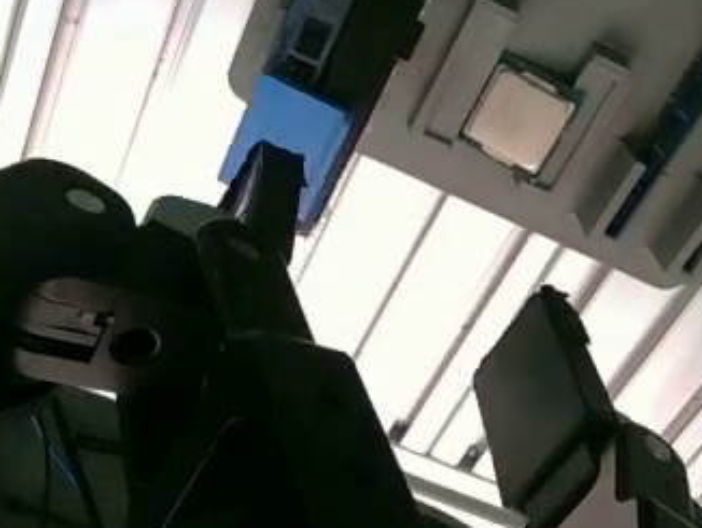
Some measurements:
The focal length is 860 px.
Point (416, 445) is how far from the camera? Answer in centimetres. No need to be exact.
42
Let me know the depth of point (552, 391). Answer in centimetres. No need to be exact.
13
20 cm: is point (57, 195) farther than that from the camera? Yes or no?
No
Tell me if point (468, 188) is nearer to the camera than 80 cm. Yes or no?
Yes
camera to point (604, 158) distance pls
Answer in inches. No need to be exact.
13
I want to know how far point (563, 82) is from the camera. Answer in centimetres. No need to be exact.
32
